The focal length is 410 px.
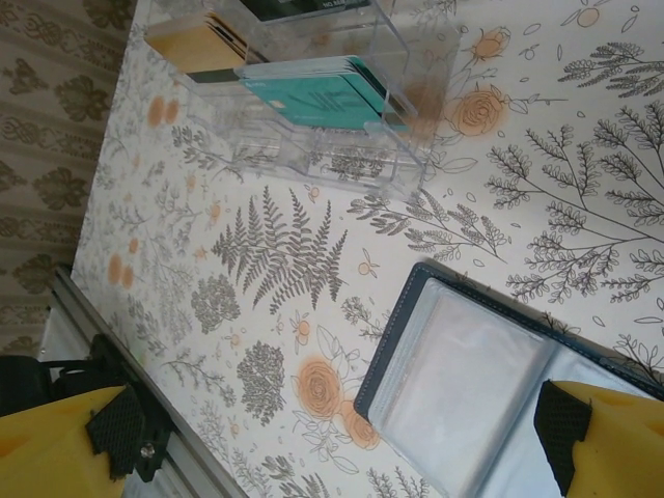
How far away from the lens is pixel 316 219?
0.297 m

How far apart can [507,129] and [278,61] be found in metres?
0.138

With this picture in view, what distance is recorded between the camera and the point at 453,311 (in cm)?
21.0

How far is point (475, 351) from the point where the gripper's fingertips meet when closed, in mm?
128

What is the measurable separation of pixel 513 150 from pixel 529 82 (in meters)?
0.037

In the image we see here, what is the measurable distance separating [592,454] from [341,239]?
21.4cm

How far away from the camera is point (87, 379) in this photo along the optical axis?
1.353ft

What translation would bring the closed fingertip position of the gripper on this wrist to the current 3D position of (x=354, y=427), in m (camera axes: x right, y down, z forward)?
(0.011, 0.079, 0.165)

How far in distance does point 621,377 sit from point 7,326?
2.576 feet

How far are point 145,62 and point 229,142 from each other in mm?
248

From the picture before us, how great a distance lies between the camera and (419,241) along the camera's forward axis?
0.796 feet

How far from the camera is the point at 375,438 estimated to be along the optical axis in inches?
9.77

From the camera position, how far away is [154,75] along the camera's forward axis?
1.627 ft

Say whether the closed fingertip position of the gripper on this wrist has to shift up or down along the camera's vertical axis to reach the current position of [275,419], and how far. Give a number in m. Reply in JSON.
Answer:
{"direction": "down", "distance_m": 0.093}

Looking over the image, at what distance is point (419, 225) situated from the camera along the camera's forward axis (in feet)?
0.799

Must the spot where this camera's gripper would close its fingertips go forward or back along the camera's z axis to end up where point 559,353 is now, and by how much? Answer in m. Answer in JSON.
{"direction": "forward", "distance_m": 0.089}

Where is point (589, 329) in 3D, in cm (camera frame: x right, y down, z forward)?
(11.6, 3.7, 18.3)

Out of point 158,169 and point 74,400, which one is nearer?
point 74,400

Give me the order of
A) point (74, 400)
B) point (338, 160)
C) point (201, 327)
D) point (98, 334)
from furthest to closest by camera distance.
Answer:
point (98, 334), point (201, 327), point (338, 160), point (74, 400)

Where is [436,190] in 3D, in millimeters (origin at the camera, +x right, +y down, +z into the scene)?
(60, -34, 239)

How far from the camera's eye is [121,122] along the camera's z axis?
21.42 inches

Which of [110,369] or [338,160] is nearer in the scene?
[338,160]

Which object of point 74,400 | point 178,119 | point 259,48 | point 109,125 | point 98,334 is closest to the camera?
point 74,400

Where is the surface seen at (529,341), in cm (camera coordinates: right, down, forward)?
(9.0, 4.3, 18.5)

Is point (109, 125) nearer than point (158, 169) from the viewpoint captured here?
No

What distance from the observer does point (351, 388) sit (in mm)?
263

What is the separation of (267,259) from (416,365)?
155 mm
